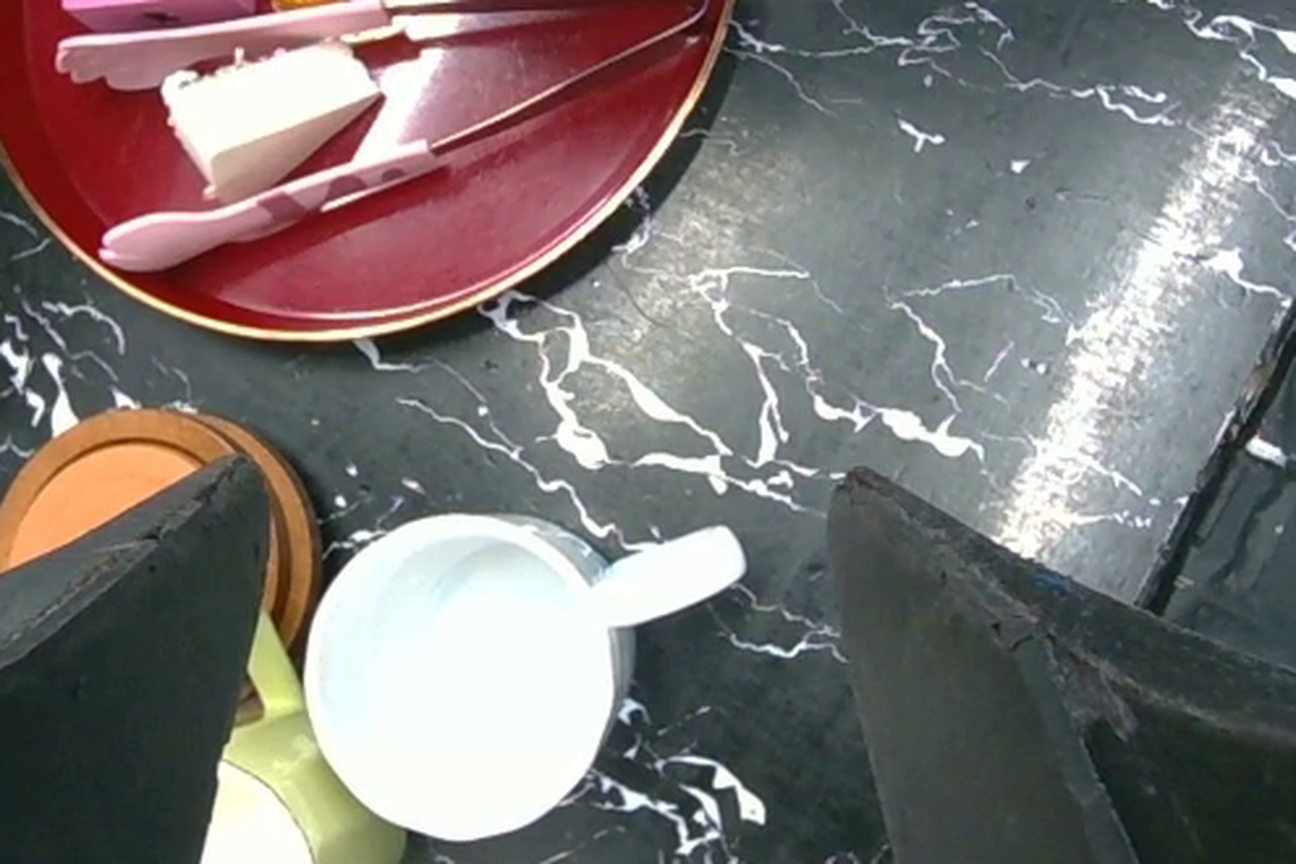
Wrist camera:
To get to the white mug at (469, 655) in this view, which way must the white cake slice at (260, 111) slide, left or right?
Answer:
right
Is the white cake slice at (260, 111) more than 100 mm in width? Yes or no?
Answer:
no
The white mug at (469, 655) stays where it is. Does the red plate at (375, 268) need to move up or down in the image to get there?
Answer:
down
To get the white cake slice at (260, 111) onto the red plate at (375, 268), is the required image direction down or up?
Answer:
down
